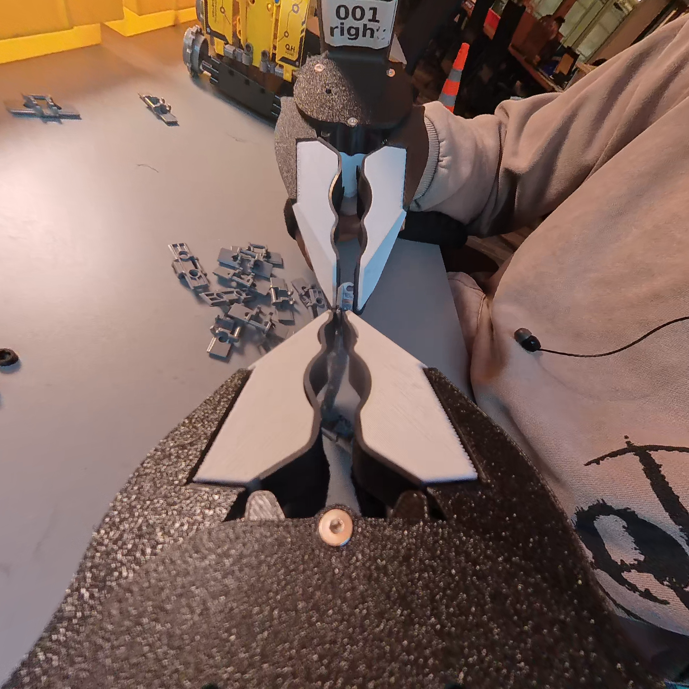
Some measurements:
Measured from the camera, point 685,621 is 150 mm away.
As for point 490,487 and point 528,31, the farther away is point 528,31.
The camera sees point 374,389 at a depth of 89 mm.
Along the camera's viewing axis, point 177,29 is 345 mm out.
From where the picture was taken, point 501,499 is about 61 mm away.
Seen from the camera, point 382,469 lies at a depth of 69 mm.
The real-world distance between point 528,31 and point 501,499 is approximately 4232 mm.
